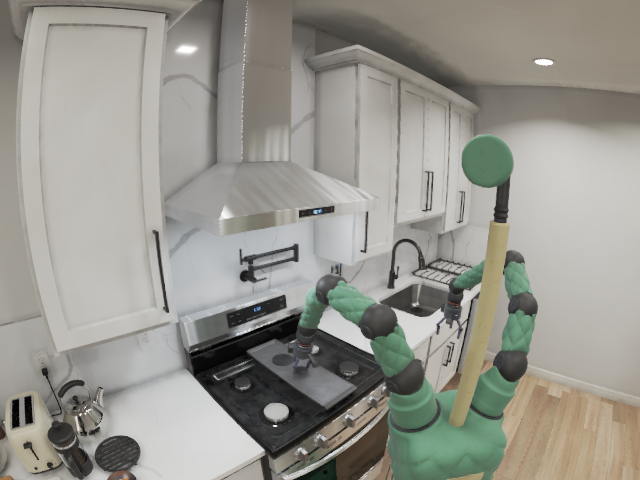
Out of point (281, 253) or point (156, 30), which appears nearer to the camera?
point (156, 30)

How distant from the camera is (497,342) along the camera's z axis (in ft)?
9.116

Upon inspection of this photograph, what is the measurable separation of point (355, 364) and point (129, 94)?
1436mm

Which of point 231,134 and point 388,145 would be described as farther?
point 388,145

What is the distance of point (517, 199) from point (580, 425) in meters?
2.024

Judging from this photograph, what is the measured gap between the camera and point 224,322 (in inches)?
55.54

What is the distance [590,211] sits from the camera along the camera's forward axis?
201.8 cm

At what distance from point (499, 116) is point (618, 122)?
1082 millimetres

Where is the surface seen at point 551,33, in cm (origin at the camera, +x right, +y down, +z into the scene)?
(119.4, -106.5, 115.7)

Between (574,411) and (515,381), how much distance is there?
83.94 inches

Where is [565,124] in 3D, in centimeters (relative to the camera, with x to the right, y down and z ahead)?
(200.3, -94.2, 203.9)

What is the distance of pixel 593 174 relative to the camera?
1949mm

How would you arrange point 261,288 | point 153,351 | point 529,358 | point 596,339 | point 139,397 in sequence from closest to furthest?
point 139,397 < point 153,351 < point 261,288 < point 596,339 < point 529,358

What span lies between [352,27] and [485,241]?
2.154m

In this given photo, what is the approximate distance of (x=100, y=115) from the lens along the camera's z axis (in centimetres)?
73.8

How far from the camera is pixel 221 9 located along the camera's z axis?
1.174 meters

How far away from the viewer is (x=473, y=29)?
1366 mm

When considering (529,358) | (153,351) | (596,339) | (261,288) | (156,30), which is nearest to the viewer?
(156,30)

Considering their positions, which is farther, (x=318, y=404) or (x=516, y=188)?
(x=516, y=188)

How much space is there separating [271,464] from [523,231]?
2.614 meters

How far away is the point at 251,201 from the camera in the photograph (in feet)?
3.287

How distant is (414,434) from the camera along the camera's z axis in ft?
2.710

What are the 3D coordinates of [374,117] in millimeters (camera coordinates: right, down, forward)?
(281, -631, 1595)
